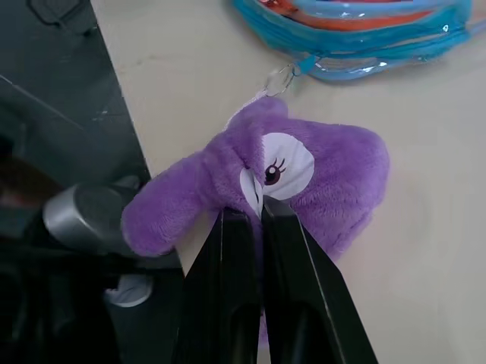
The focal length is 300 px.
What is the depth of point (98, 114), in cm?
94.5
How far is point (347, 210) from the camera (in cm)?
10.0
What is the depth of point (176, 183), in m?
0.106
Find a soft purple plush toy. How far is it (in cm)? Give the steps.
Location: (324, 168)
Opposite edges: (159, 175), (386, 179)
Apparent span = sqrt((386 - 159)^2 + (179 - 175)^2) = 227 px
Physical span ≈ 8.3 cm
Depth = focal length * physical span / apparent span = 300 * 8.3 / 227 = 11.0 cm
